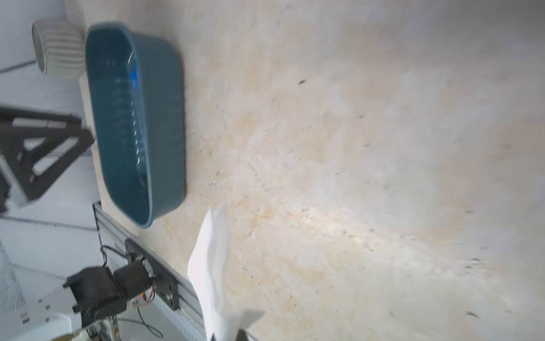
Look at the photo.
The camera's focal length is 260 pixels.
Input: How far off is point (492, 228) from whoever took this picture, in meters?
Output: 0.182 m.
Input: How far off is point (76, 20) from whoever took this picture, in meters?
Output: 0.472 m.
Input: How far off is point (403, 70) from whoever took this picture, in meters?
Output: 0.191 m.
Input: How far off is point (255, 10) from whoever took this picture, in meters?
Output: 0.245 m.
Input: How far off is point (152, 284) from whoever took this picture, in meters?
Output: 0.477 m.
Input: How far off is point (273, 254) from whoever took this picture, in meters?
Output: 0.294 m.
